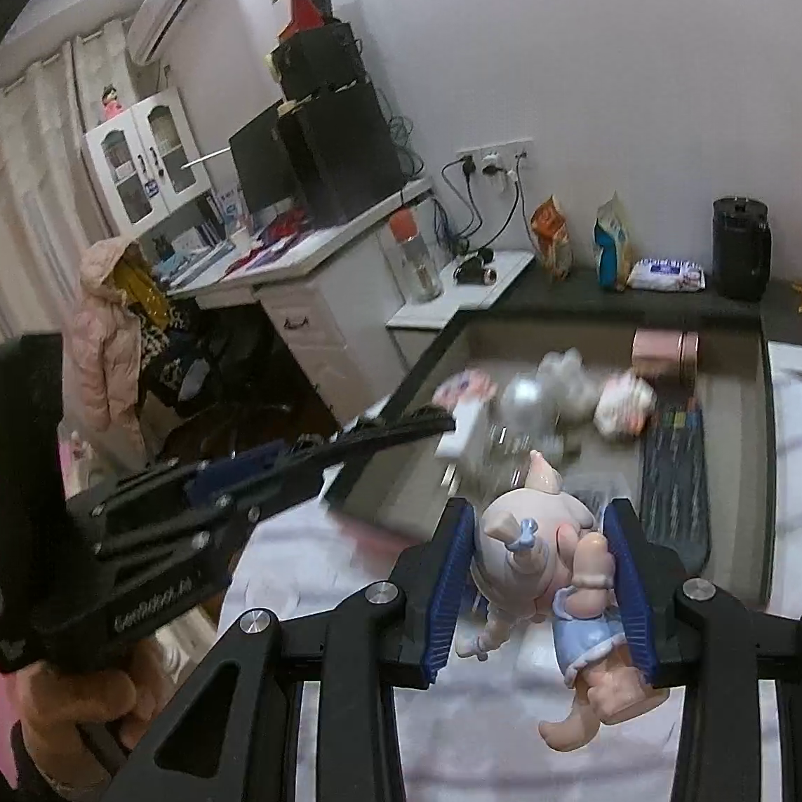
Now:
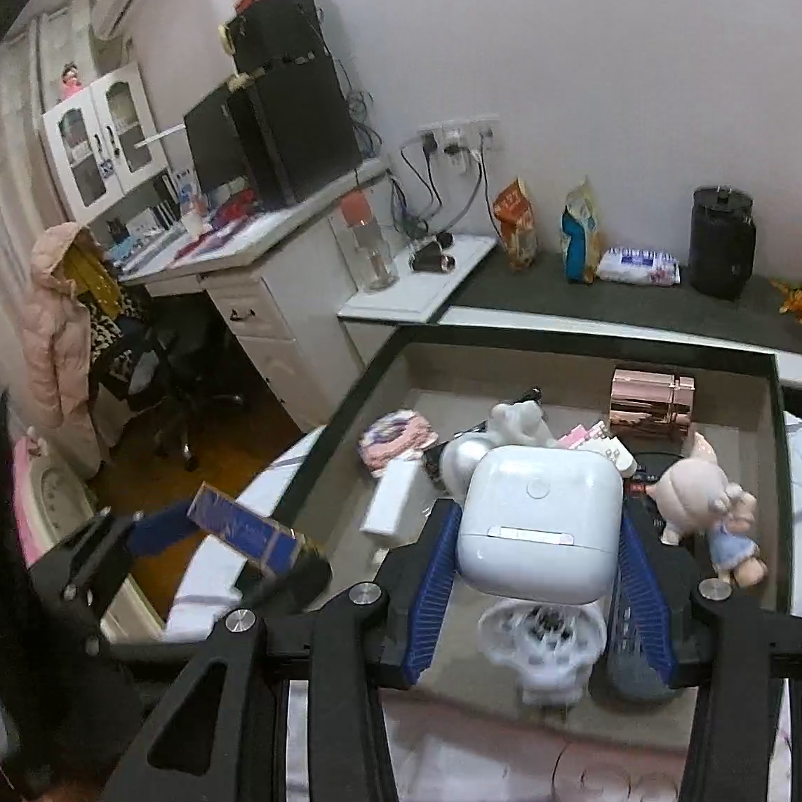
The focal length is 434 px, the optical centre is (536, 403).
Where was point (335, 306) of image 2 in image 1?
[384, 316]
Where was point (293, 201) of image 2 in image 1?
[344, 218]
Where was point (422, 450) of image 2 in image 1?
[485, 397]
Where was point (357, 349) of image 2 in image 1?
[404, 356]
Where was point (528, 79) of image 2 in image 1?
[557, 104]
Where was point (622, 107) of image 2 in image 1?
[644, 126]
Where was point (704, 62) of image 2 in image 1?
[716, 80]
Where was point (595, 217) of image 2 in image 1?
[625, 230]
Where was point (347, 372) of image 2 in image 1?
[395, 376]
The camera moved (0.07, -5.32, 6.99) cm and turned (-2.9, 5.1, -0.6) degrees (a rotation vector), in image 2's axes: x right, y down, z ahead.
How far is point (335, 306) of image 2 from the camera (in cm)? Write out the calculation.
Same point in image 1: (384, 316)
Lens distortion: too large to triangulate
Depth by eye ≈ 102.4 cm
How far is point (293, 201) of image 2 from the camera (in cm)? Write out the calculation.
Same point in image 1: (344, 218)
Lens distortion: too large to triangulate
Depth by eye ≈ 85.3 cm
